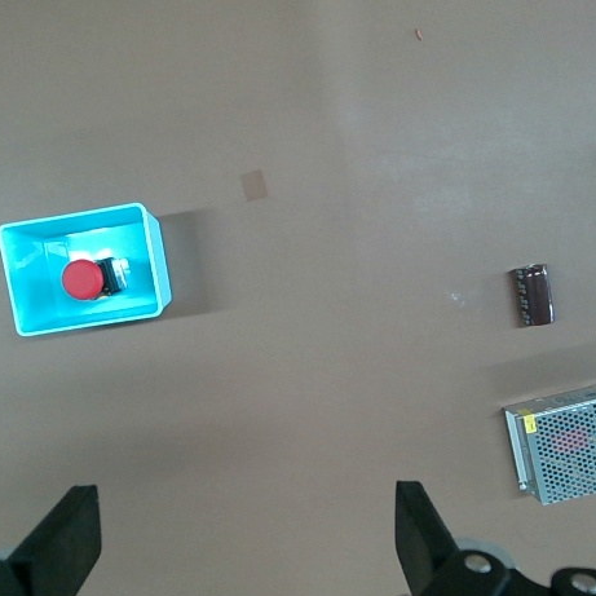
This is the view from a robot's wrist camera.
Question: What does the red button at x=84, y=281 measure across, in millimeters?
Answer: 37 mm

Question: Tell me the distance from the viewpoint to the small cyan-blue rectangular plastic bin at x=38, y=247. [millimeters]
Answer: 525 mm

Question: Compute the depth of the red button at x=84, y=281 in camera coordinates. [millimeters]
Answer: 465 mm

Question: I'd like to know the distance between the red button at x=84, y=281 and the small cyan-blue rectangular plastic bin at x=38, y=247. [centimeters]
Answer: 10.2 cm

